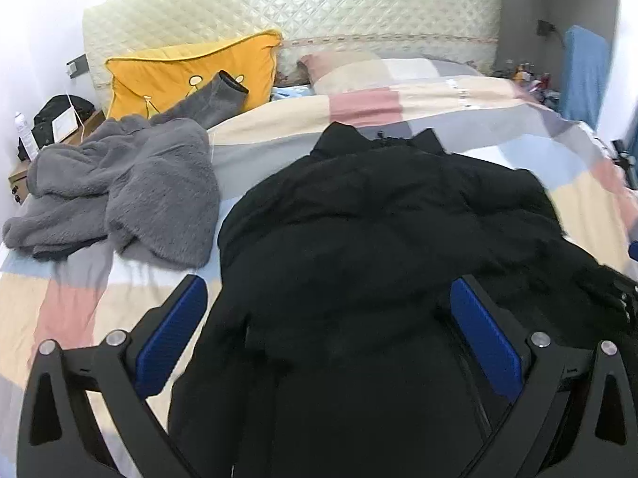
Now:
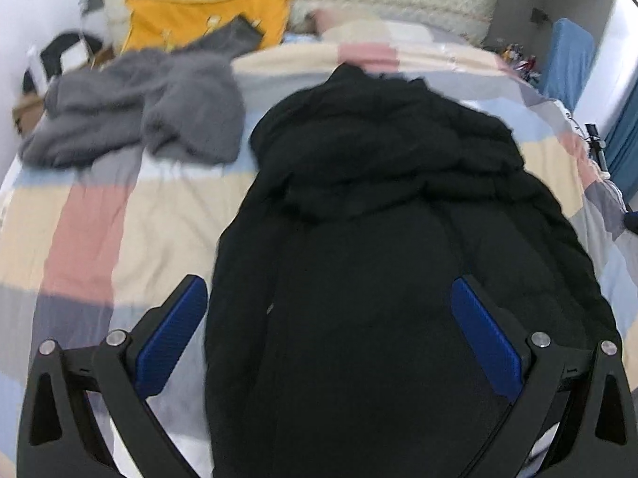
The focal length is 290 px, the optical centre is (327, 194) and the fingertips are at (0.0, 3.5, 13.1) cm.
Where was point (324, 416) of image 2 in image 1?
out of view
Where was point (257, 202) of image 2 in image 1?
[211, 346]
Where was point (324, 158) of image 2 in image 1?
[294, 287]
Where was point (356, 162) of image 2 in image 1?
[338, 291]
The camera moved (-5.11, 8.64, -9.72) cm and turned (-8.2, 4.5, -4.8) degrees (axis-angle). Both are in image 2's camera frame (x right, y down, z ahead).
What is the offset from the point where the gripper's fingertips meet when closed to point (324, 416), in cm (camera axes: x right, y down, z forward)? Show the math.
In image 1: out of view, so can't triangulate
Depth by eye ≈ 18.8 cm
Right of the camera ≈ -0.2 cm
Down from the camera ≈ 18.4 cm
Offset = (right, down, depth) − fingertips = (-0.2, 18.4, 18.8) − (0.0, 3.5, 13.1) = (-0.2, 14.9, 5.7) cm
Would closing now pinch that exact spot? no
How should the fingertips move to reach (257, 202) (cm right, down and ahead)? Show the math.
In image 1: (211, 346)
Lens distortion: too large to triangulate
Depth by eye ≈ 34.1 cm
Right of the camera ≈ -8.4 cm
Down from the camera ≈ 0.9 cm
Offset = (right, down, depth) − fingertips = (-8.4, 0.9, 34.1) − (0.0, 3.5, 13.1) = (-8.4, -2.6, 21.0) cm
Would closing now pinch that exact spot? no
